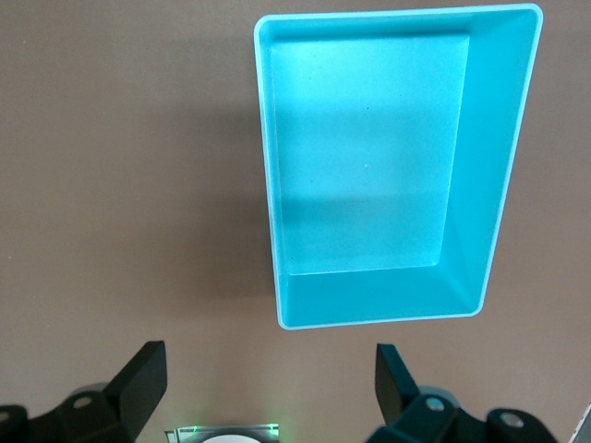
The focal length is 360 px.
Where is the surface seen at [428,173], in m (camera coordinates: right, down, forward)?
(0.166, -0.063, 0.452)

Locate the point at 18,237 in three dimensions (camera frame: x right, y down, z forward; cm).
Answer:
(-35.7, 1.9, 45.3)

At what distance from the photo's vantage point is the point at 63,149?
412 mm

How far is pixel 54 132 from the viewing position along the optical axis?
0.403 meters

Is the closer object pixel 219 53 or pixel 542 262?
pixel 219 53

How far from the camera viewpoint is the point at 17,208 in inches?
17.20

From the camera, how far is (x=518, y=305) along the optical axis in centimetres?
55.0

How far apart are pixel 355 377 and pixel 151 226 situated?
40.3 cm

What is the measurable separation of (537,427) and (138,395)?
12.3cm

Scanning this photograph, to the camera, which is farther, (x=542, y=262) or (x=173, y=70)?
(x=542, y=262)

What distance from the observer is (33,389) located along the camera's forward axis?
0.560 m

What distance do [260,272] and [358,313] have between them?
148mm

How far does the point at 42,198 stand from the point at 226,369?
0.357 metres

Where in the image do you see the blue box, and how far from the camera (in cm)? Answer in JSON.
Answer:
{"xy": [485, 167], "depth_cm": 38.4}

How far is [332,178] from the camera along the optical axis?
44.8cm

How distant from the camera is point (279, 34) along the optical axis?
1.199 ft

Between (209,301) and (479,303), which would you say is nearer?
(479,303)

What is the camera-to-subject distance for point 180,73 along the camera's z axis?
38.7 cm
